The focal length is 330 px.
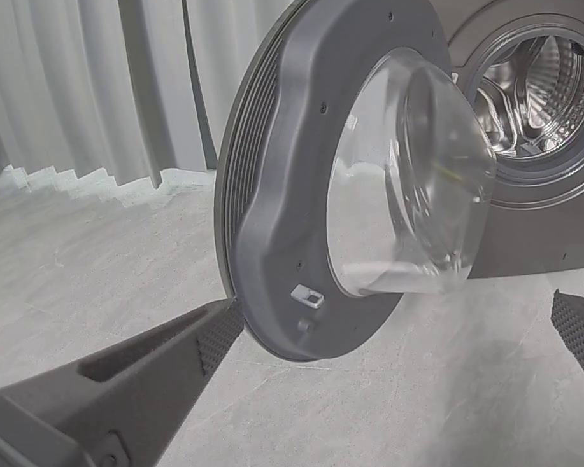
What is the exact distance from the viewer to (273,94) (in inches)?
8.58

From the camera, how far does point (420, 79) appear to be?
0.29 m

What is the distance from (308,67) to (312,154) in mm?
62

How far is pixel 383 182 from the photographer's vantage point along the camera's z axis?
266 mm

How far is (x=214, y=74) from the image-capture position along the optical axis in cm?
113.0

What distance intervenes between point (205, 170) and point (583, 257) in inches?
54.04

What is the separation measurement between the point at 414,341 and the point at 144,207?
1.09 metres

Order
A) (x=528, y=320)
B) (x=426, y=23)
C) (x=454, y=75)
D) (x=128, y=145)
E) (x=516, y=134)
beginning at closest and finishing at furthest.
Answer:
1. (x=426, y=23)
2. (x=454, y=75)
3. (x=528, y=320)
4. (x=516, y=134)
5. (x=128, y=145)

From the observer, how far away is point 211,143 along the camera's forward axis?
4.396ft

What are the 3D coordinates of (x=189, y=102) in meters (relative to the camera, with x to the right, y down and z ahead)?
(-0.410, -0.473, 1.211)

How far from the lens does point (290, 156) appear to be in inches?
8.77

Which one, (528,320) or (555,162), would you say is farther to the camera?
(528,320)

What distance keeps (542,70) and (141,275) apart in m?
1.28

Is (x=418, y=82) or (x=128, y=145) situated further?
(x=128, y=145)

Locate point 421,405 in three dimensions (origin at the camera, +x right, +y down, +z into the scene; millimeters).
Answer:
(223, 344, 596)

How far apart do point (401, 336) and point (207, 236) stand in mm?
689

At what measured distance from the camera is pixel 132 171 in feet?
4.34

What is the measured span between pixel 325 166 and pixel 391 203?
6.5cm

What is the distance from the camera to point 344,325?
0.35 m

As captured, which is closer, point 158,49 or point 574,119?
point 574,119

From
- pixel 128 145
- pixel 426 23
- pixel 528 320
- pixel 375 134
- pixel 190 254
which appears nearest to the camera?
pixel 375 134

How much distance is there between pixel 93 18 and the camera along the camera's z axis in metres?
0.96

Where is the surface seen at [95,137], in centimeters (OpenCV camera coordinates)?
(-82.1, -33.8, 128.4)
